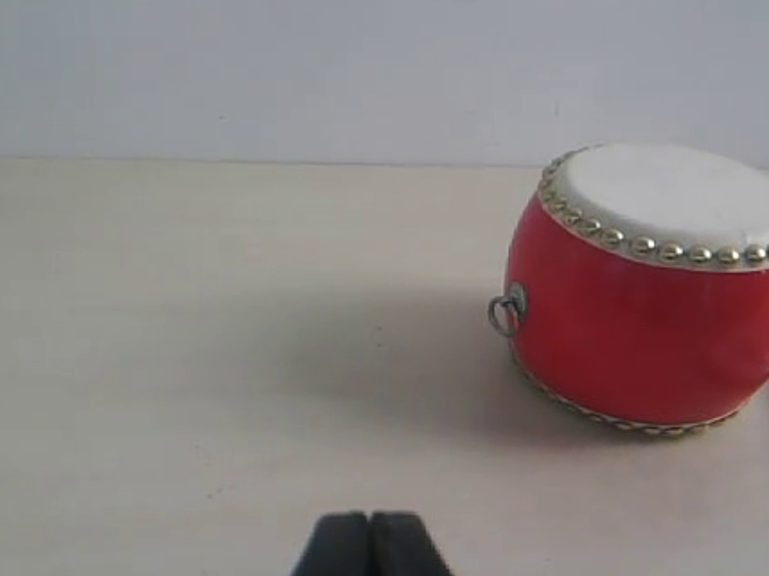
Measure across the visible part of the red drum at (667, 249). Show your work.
Actual size ≈ 14.2 cm
Edges: (607, 422), (701, 152)
Size in pixels = √((701 − 607)² + (422 − 152)²) = 286 px
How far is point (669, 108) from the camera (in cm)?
68.6
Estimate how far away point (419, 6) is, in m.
0.623
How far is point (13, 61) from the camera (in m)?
0.619
